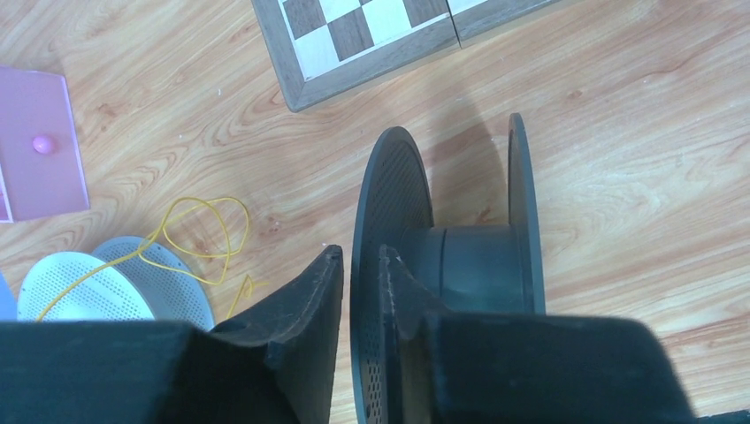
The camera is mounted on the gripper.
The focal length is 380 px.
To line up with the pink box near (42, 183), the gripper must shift left.
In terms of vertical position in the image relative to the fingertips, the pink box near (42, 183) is further up.
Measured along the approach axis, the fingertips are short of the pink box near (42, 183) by 18.6 centimetres.
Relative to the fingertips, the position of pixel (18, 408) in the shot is lower.
